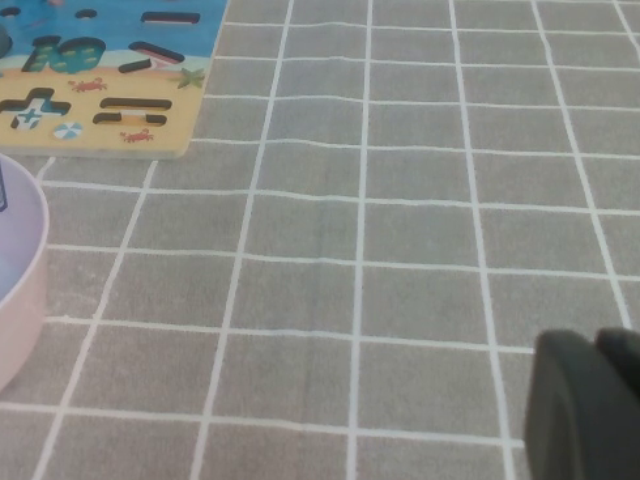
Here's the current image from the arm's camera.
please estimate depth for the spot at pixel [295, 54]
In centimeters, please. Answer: Its depth is about 44.9 cm.
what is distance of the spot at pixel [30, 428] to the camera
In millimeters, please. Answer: The camera is 266 mm from the spot at pixel [30, 428].
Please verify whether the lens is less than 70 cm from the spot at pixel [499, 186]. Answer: Yes
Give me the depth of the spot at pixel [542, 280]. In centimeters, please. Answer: Estimated at 31.2 cm.
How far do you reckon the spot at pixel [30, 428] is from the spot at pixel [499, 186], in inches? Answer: roughly 8.6 in
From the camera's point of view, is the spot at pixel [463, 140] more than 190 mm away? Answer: Yes
